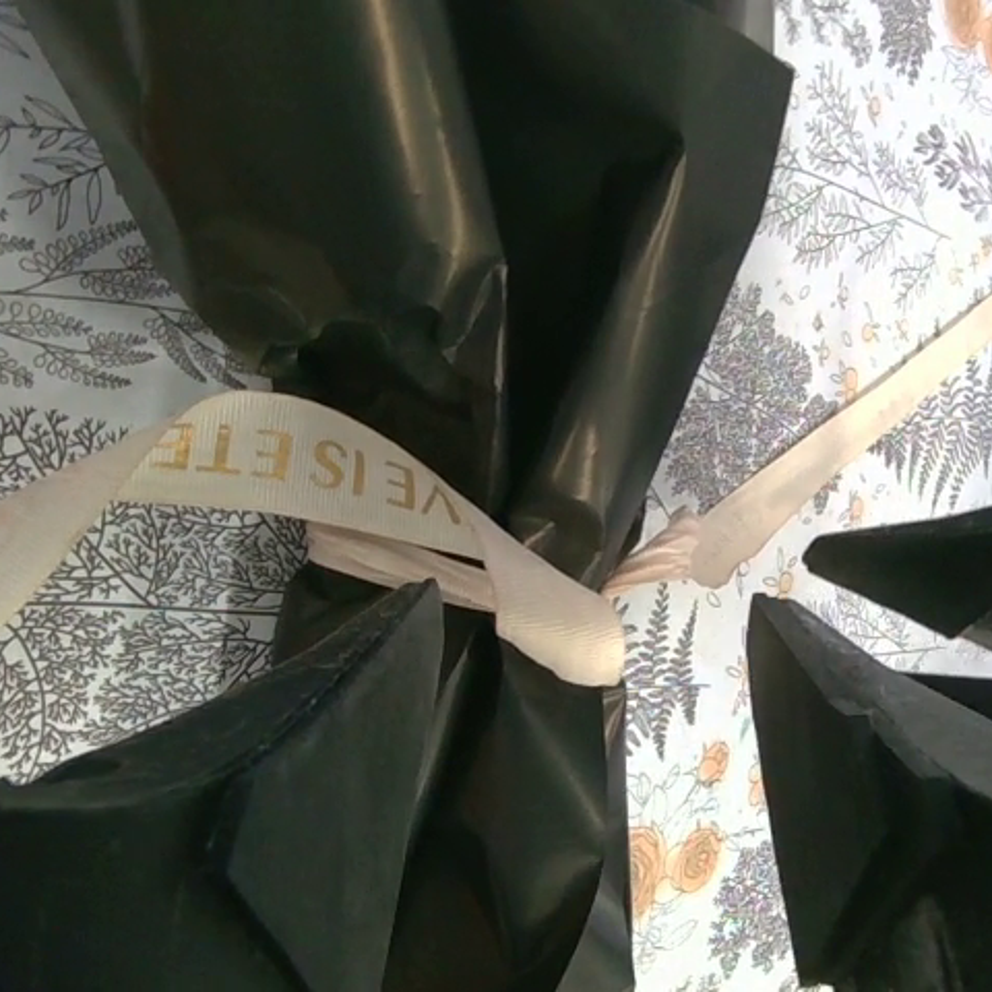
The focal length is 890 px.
Figure out whether the cream printed ribbon lies left or right of the hand.
Left
How far do I shift left or right to line up with the wrapping paper at (1, 339) (centimeters)?
11.8 centimetres to the left
How far ahead along the tool axis is the cream printed ribbon from the TCP (centimeters)?
2.8 centimetres
Teleop check — nudging the hand 7 centimetres forward, would it still be short of the wrapping paper at (1, 339)? Answer yes or no.
No
